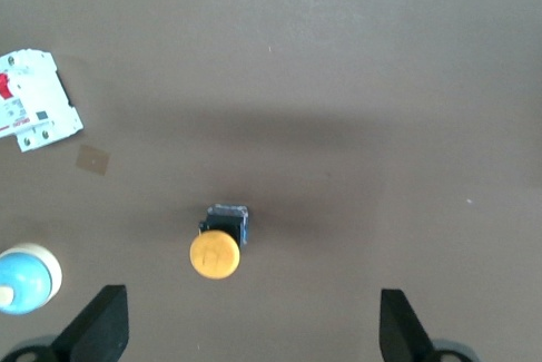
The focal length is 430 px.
Q1. Say the depth of the yellow button. Roughly is fine. Answer in a sentence.
A1. The depth is 13 inches.

Q2. Does a 0.6 inches opening suffice to grasp the yellow button across its width?
A2. No.

